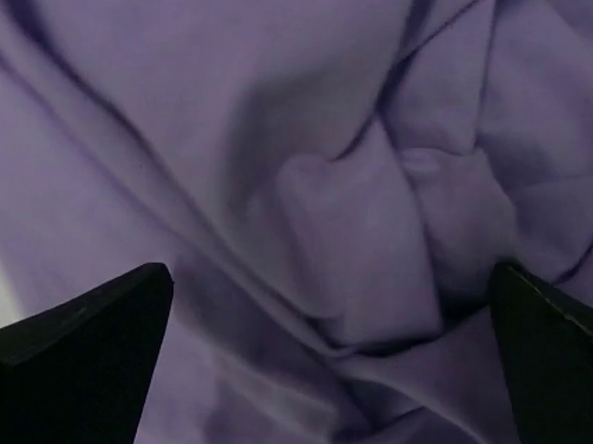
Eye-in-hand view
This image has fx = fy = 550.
Question: Give an estimate of the distance between pixel x=267, y=408 and pixel x=52, y=94. Answer in millimeters. Reply in plain English.
Answer: Somewhere around 115 millimeters.

Question: For this image, determine the depth of pixel x=589, y=341. Answer in millimeters. Reply in plain English.
Answer: It's roughly 85 millimeters from the lens.

Question: Is pixel x=34, y=341 located more distant from the camera compared to pixel x=420, y=55?
Answer: no

Question: Say which is nearer to the lens: pixel x=267, y=408 or pixel x=539, y=394. Reply in plain English.
Answer: pixel x=539, y=394

Question: Pixel x=52, y=94 — depth, in millimeters? Reply in plain English.
Answer: About 163 millimeters from the camera.

Question: From the camera, how far is pixel x=304, y=229, in millimeters? Reply in plain English.
Answer: 144 millimeters from the camera.

Question: I'm wondering how far pixel x=589, y=341 is from pixel x=420, y=55. Answer in millimeters. Reply in plain English.
Answer: They're about 79 millimeters apart.

